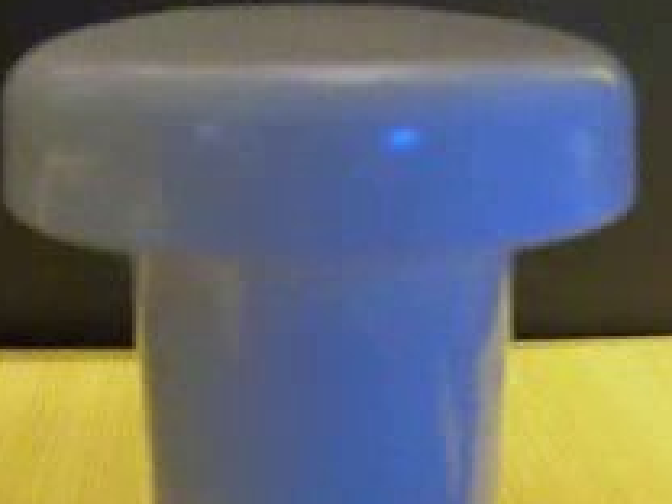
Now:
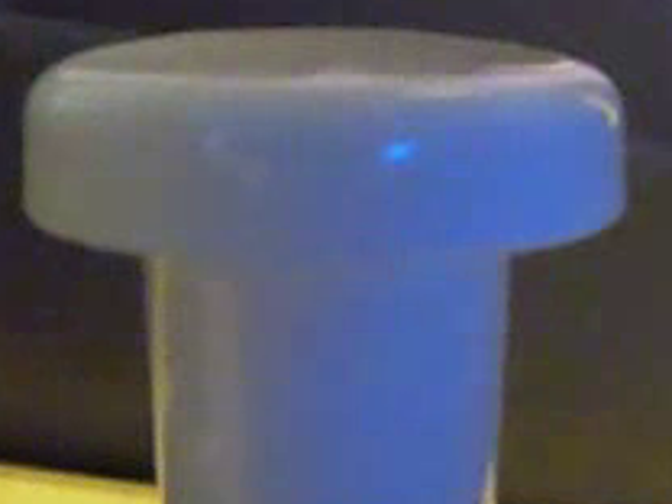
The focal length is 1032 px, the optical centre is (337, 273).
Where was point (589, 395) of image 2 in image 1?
hidden
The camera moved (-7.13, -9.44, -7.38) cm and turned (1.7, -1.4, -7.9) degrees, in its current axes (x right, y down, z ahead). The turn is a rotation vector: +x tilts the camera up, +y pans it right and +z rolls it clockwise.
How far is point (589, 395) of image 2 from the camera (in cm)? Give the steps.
In image 1: hidden, so can't triangulate
Estimated depth ≈ 46.9 cm
